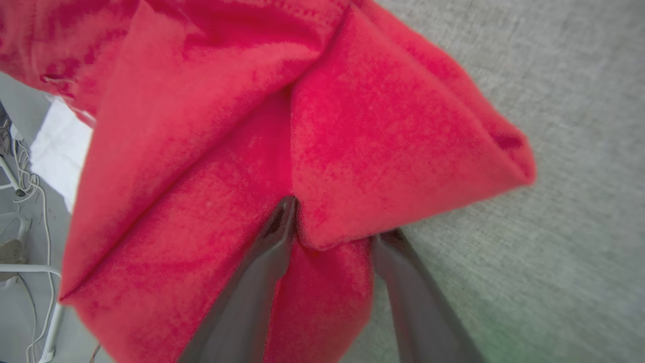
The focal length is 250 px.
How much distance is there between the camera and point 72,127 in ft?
0.353

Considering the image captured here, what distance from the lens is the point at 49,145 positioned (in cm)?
10.9

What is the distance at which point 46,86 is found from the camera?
0.113 m

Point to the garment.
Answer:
[201, 151]

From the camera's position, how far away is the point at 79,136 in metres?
0.107

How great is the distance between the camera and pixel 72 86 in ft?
0.392
